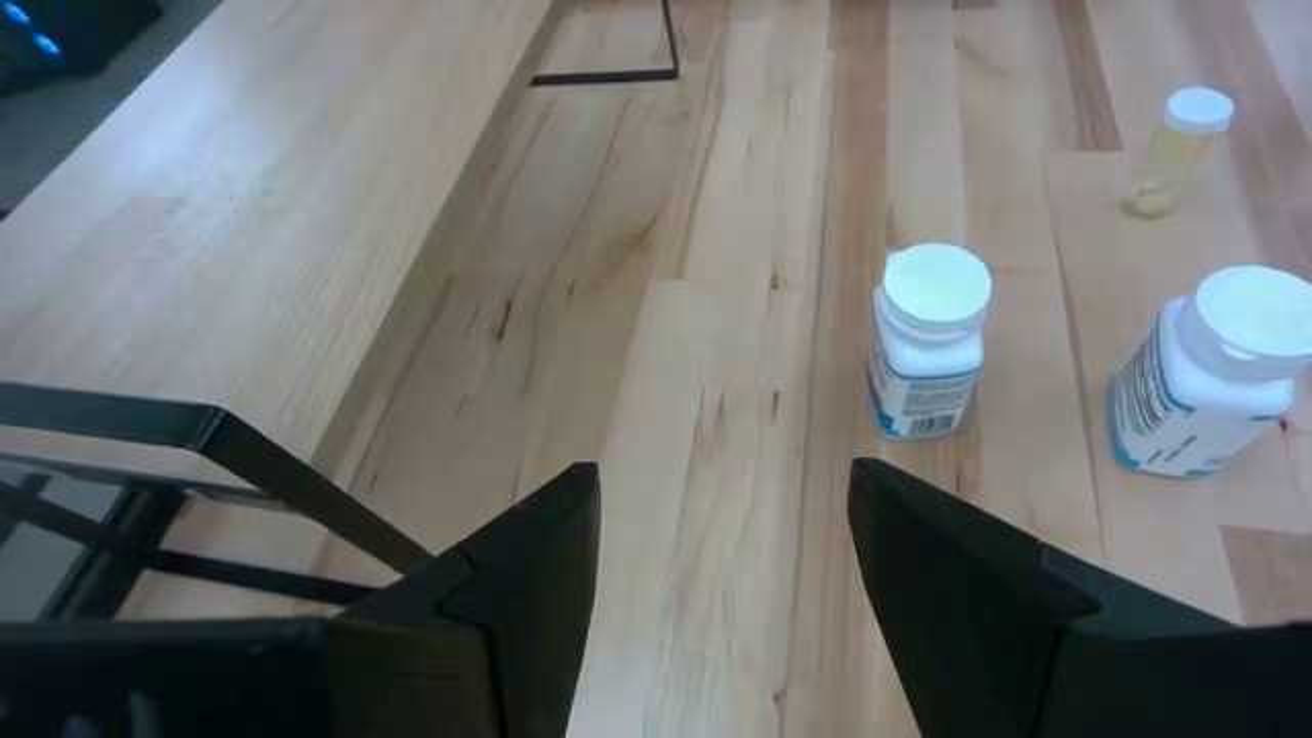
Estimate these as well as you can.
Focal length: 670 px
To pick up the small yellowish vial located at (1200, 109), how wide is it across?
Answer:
23 mm
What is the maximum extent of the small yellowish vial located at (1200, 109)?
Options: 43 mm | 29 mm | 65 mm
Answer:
65 mm
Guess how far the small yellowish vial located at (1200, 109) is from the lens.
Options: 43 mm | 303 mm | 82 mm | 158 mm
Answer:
303 mm
